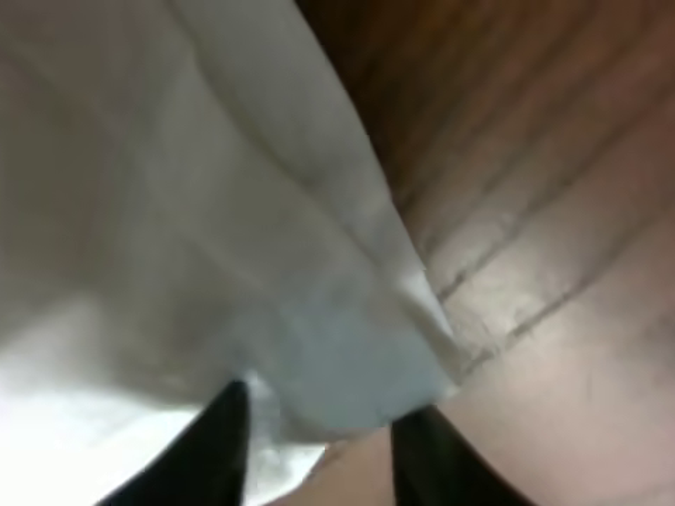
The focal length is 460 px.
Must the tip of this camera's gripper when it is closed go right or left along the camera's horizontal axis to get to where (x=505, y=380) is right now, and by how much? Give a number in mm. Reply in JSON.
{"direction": "right", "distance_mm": 37}

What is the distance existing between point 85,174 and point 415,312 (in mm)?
63

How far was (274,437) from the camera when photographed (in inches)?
3.84

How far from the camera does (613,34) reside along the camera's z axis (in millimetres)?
66

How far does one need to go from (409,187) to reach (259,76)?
29mm

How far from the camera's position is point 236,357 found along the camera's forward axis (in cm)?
8.9

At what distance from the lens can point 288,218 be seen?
3.05 inches

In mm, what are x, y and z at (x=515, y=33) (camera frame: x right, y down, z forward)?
(25, -31, 65)

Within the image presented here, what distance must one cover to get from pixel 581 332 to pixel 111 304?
3.50 inches

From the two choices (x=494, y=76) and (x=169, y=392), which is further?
(x=169, y=392)

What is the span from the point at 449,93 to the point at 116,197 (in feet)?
0.187

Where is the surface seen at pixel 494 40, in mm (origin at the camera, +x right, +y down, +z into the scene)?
(22, -31, 66)

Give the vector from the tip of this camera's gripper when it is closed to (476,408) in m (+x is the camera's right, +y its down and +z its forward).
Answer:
(0.032, -0.002, 0.001)

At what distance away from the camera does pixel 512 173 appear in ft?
0.243

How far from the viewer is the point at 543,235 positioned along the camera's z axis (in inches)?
3.10

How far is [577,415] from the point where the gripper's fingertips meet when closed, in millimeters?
54

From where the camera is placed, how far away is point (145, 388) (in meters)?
0.091

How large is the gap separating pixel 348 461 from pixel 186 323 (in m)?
0.048

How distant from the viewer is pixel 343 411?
9.4 centimetres

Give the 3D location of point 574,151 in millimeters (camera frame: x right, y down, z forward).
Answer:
(37, -16, 73)

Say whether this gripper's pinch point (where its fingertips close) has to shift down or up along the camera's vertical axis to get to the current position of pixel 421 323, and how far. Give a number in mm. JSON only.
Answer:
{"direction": "up", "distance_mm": 21}

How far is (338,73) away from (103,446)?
93mm

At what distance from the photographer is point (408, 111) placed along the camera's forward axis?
2.76 inches
